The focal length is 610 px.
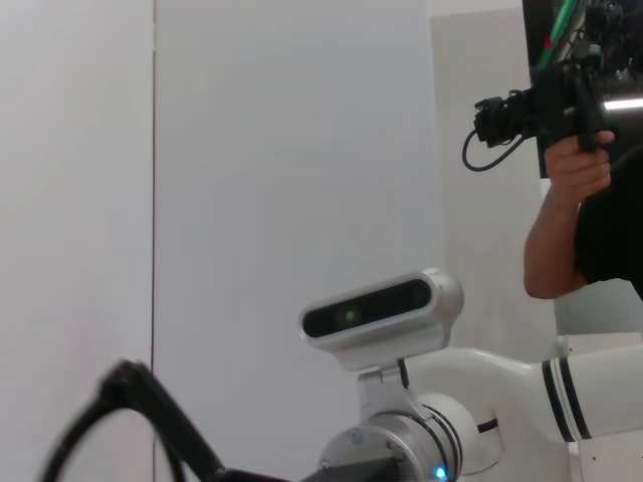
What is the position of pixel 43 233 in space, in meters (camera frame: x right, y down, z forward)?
(-0.265, -0.010, 0.604)

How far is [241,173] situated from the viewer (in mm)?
849

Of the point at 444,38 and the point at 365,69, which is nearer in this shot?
the point at 365,69

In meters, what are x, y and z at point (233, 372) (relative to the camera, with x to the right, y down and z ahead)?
(-0.107, 0.169, 0.808)

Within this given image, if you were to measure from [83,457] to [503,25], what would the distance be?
1.466 metres

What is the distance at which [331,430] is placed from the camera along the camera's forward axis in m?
0.790

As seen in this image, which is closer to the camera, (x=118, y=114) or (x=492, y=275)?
(x=118, y=114)

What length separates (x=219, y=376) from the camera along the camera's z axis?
80.8 cm

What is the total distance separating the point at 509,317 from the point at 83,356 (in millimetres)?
1070

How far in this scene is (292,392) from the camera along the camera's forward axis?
79.8 centimetres

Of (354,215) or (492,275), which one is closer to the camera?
(354,215)

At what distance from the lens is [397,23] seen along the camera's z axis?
85.8 cm

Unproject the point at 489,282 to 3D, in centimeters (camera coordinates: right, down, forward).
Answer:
(41.4, 9.3, 145.5)

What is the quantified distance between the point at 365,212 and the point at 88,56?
15.37 inches

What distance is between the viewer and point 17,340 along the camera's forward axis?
0.551 m

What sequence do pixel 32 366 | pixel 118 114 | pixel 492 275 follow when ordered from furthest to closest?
1. pixel 492 275
2. pixel 118 114
3. pixel 32 366

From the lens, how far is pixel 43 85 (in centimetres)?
62.0

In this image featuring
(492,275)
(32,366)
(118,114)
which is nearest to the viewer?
(32,366)

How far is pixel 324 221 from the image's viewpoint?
83.1 centimetres

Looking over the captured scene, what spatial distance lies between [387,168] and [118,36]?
39.0 centimetres

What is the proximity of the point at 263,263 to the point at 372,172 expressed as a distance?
194 mm

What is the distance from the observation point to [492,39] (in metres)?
1.639

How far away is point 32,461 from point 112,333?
19.1 centimetres
